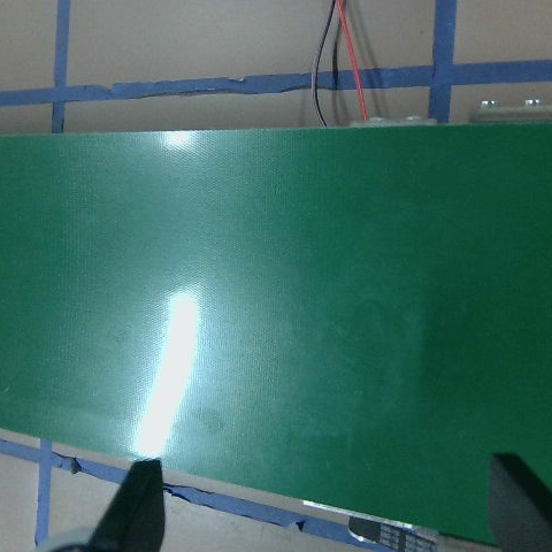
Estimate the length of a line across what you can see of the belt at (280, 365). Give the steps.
True size ≈ 14.7 cm
Opposite edges: (280, 130), (280, 493)
Size in pixels = 493 − 130 = 363 px
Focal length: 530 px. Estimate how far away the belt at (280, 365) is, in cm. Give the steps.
Depth = focal length × true size / size in pixels = 530 × 14.7 / 363 = 21.5 cm
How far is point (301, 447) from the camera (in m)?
0.213
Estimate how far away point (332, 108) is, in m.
0.275
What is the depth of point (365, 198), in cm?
20.3
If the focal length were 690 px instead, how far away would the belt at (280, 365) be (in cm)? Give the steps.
Depth = focal length × true size / size in pixels = 690 × 14.7 / 363 = 27.9 cm
